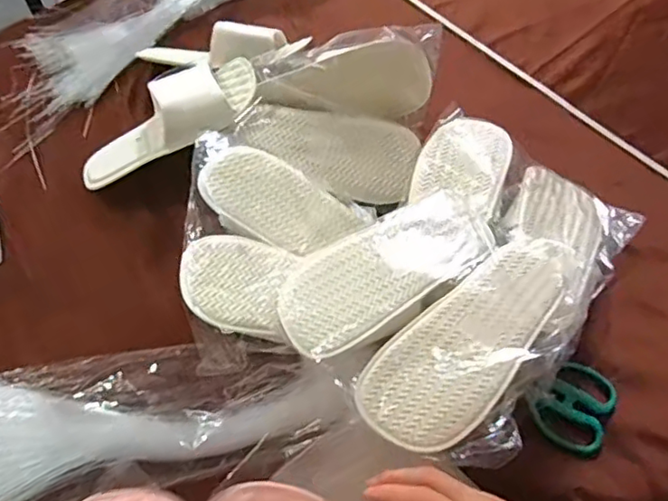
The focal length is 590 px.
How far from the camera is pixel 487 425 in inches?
19.78

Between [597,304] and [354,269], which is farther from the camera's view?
[597,304]

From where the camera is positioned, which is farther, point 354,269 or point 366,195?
point 366,195

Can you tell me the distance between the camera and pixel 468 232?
57.8 centimetres

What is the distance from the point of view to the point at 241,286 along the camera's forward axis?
0.570m

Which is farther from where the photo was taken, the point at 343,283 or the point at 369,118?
the point at 369,118

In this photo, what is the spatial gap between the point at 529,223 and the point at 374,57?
260 mm

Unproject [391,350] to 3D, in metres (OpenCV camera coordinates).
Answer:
(0.052, 0.089, 0.530)

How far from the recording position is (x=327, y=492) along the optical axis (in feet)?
1.755

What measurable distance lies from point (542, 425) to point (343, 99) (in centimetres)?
41.7

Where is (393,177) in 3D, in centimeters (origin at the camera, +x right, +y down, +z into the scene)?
(7.0, -8.5, 69.2)

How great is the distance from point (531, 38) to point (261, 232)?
523mm

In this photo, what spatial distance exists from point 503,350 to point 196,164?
357mm

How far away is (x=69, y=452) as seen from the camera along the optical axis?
0.554m

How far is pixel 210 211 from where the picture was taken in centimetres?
60.1

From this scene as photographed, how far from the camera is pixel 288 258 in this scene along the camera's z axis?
2.007 ft

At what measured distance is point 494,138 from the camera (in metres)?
0.689

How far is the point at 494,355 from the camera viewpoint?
52.3cm

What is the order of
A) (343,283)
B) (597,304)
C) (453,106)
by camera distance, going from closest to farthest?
(343,283) < (597,304) < (453,106)

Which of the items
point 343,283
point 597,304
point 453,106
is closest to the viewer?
point 343,283

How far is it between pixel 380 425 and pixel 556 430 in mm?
191

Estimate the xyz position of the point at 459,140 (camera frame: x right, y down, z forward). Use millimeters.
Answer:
(146, -128, 692)

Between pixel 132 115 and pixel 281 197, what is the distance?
0.877 feet
